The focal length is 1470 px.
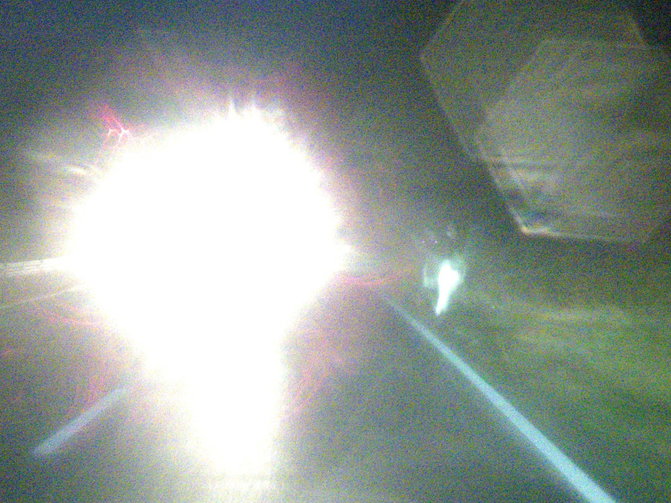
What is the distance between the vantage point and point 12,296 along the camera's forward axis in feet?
97.3

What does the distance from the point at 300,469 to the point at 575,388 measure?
5.29m

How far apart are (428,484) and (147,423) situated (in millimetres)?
3213

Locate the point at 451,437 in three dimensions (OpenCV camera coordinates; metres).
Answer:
(0.86, 1.37, 10.89)

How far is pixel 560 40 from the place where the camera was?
96.8 ft

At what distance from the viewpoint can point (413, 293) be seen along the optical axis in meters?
32.1

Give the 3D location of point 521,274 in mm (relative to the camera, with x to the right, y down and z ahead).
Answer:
(3676, 452, 28988)

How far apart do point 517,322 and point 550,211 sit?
6069 mm

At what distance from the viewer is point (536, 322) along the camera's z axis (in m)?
23.2

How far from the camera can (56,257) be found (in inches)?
1601

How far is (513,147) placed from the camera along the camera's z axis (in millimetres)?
41732

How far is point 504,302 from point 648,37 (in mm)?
5429

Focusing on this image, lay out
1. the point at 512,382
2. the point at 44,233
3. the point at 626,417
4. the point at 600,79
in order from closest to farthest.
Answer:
the point at 626,417, the point at 512,382, the point at 600,79, the point at 44,233

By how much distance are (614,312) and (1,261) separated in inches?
613

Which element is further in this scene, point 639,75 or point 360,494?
point 639,75

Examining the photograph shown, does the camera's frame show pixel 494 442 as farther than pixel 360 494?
Yes

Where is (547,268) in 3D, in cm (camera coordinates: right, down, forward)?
(385, 31, 2667)

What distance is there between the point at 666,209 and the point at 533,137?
55.5 feet

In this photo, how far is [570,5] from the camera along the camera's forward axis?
27293 millimetres

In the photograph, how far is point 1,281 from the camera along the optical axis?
99.9ft

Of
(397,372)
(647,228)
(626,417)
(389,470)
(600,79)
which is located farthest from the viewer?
(600,79)

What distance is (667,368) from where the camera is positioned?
14.8 m

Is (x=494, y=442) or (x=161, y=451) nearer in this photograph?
(x=161, y=451)
